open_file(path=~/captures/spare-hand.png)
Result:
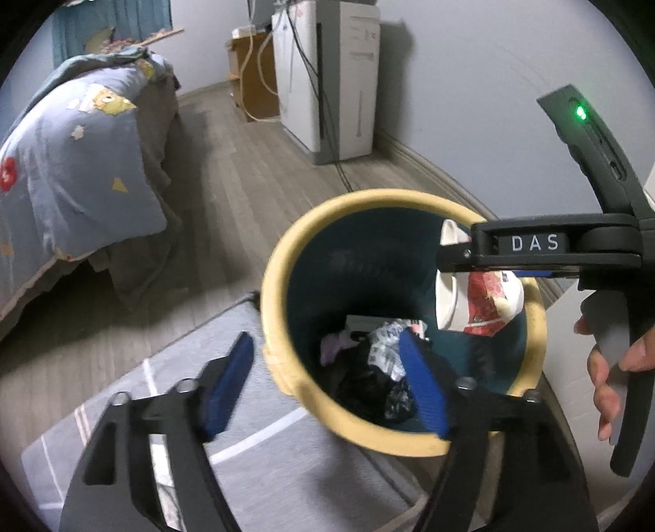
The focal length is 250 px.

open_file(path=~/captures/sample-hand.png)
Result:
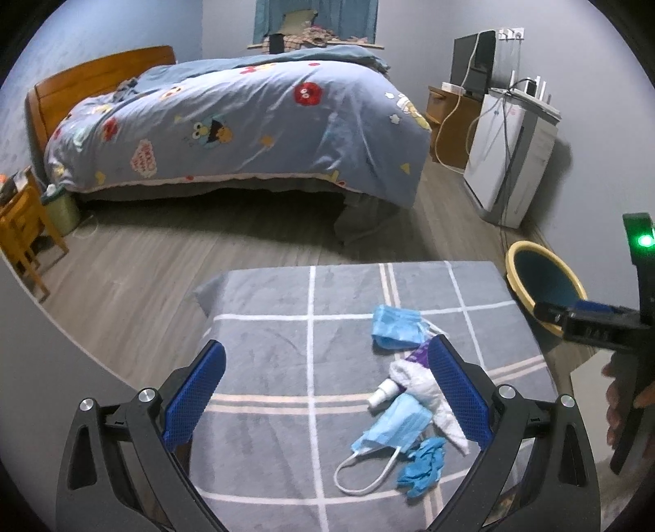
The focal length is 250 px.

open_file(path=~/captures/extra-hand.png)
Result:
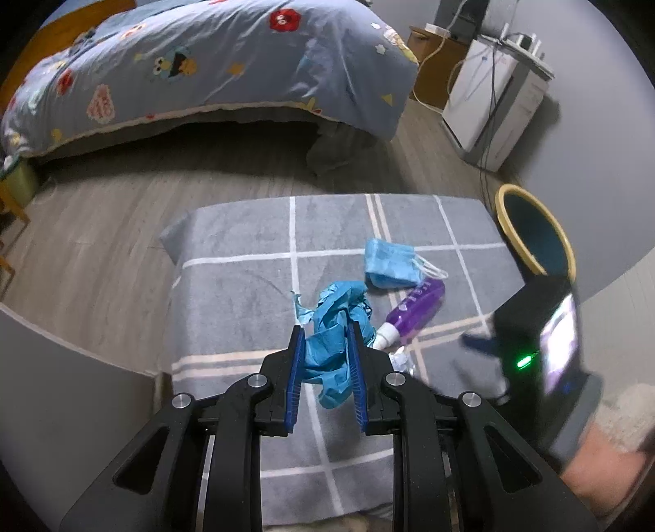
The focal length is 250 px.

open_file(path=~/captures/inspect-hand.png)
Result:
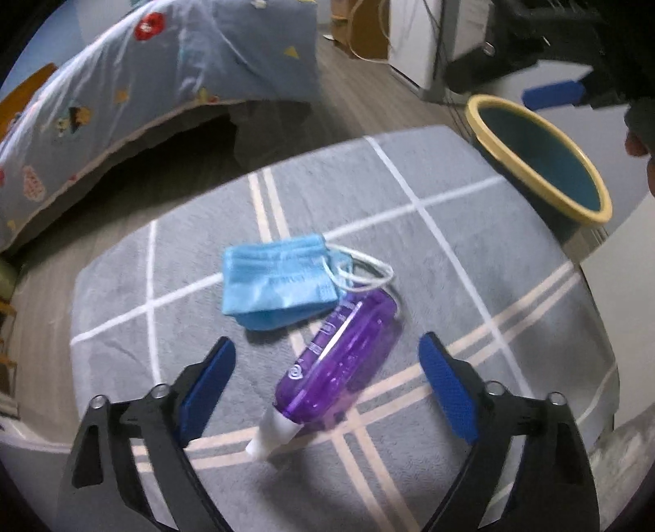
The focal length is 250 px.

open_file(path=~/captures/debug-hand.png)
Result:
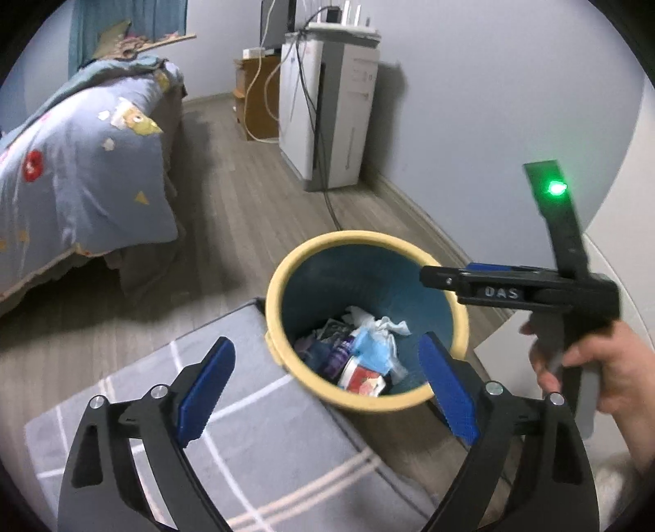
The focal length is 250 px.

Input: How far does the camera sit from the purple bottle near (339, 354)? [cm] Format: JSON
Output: {"value_cm": 41.5}
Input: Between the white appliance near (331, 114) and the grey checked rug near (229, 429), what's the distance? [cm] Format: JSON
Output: {"value_cm": 85.6}
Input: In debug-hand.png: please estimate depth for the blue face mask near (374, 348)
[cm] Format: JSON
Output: {"value_cm": 41.7}
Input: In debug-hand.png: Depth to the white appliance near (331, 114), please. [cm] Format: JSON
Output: {"value_cm": 71.8}
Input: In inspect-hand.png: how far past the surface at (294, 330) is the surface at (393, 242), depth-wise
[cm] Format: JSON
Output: {"value_cm": 2.5}
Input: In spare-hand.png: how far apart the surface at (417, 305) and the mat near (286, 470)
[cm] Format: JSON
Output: {"value_cm": 31.5}
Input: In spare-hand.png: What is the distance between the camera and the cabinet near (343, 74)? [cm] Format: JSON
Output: {"value_cm": 57.4}
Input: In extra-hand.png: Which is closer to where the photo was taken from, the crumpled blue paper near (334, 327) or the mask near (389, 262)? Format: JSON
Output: {"value": "crumpled blue paper"}
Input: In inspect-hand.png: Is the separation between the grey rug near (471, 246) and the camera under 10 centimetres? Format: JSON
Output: {"value": false}
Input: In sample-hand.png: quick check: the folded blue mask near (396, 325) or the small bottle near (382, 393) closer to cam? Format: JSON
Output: {"value": "small bottle"}
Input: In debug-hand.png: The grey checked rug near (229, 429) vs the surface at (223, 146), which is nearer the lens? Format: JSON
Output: {"value": "grey checked rug near (229, 429)"}
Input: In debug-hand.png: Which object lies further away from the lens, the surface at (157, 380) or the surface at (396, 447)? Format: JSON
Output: {"value": "surface at (396, 447)"}
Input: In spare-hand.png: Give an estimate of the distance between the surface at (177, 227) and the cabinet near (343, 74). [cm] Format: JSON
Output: {"value_cm": 63.4}
